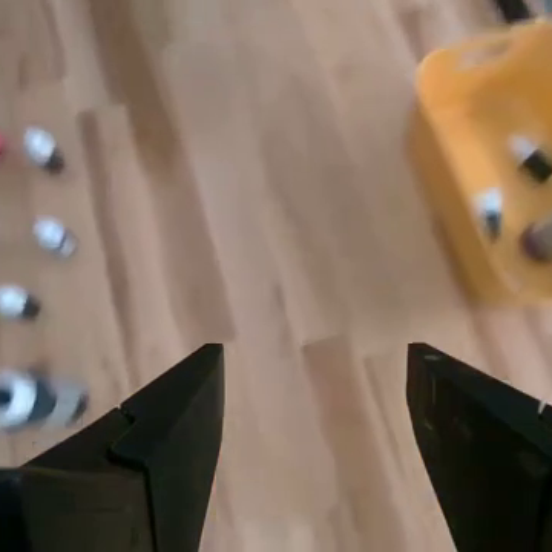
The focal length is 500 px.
To put the yellow bin located at (499, 85) at the image centre by turning the camera, should the camera turn left or right? -> Right
Suppose I mirror this picture across its horizontal axis. Would the yellow bin located at (499, 85) then appear on the right or left? -> Right
